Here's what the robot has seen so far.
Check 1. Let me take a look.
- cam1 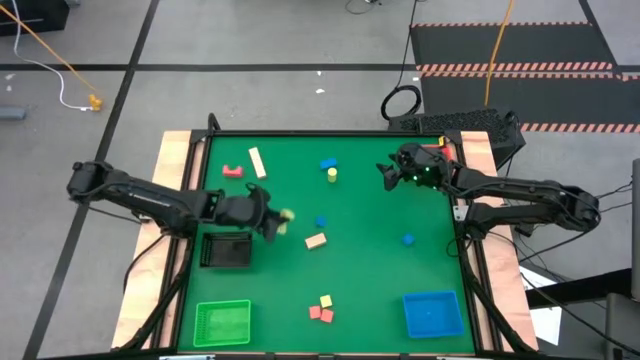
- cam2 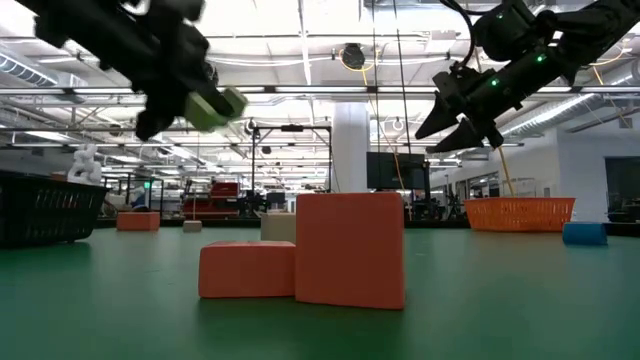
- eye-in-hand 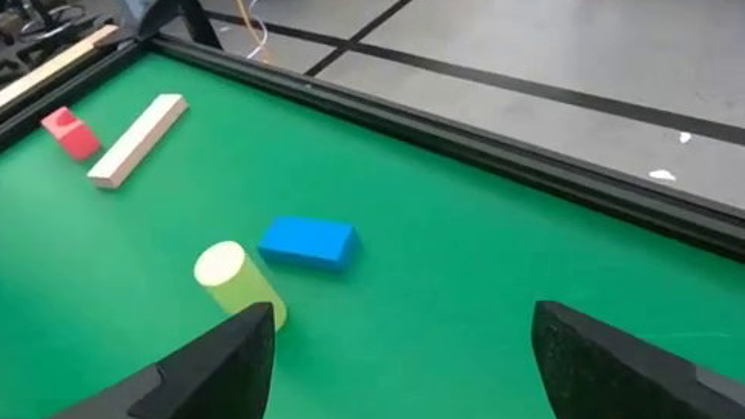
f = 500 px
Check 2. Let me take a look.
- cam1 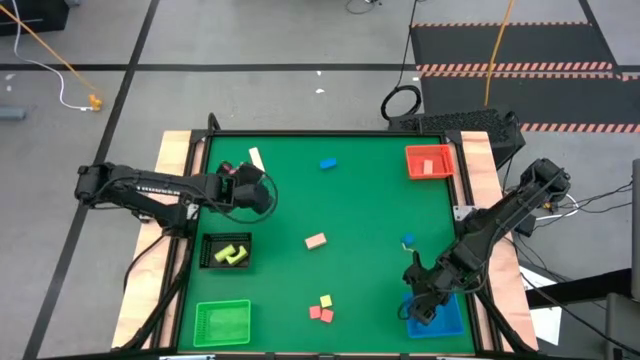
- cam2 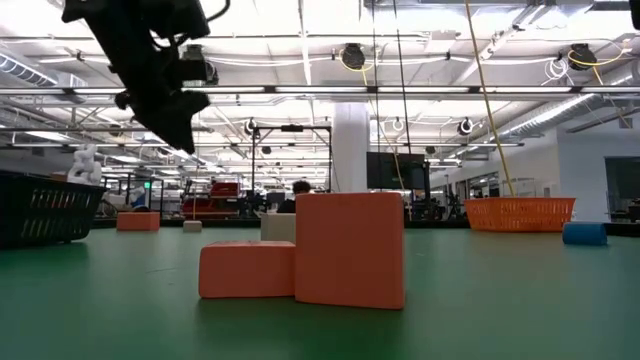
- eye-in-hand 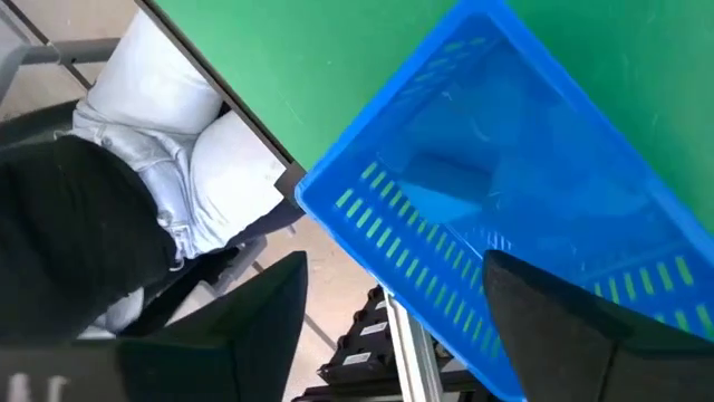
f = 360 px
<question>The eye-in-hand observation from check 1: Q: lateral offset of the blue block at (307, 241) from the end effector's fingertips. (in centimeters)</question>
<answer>Left: 4.1 cm</answer>
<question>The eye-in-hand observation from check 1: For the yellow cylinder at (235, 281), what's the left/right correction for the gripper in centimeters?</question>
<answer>Left: 7.2 cm</answer>
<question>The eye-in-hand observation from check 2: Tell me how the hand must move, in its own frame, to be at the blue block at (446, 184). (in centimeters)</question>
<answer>Right: 3.3 cm, up: 0.1 cm, forward: 7.4 cm</answer>
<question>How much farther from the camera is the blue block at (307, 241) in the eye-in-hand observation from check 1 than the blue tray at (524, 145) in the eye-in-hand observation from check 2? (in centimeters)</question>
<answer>15.6 cm</answer>
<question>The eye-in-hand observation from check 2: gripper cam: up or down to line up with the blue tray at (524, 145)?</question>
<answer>Up</answer>
